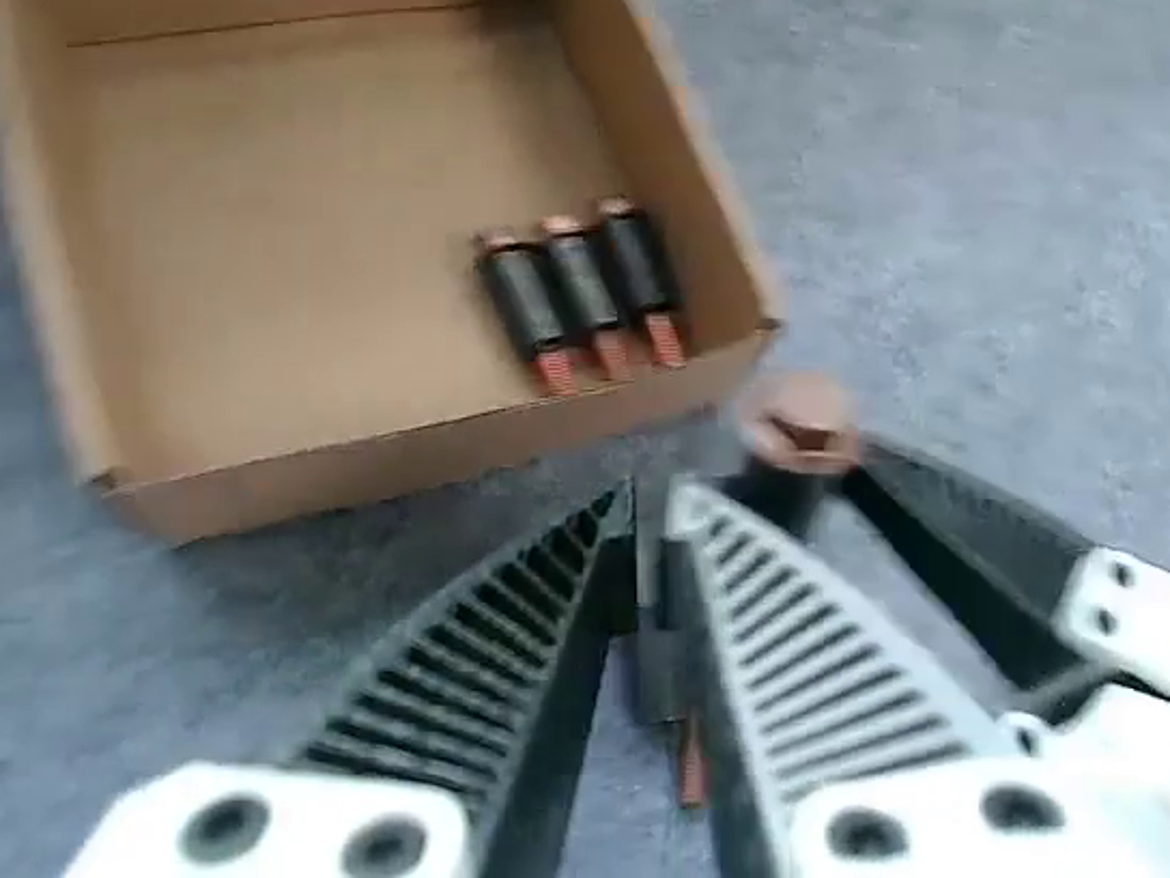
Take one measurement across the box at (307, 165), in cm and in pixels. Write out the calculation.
True size ~ 18.3 cm
Edges: (16, 240), (677, 70)
Size in pixels = sqrt((677 - 16)**2 + (240 - 70)**2) = 683 px
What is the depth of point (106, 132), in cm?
31.7
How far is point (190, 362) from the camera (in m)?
0.29
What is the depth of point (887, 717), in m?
0.08
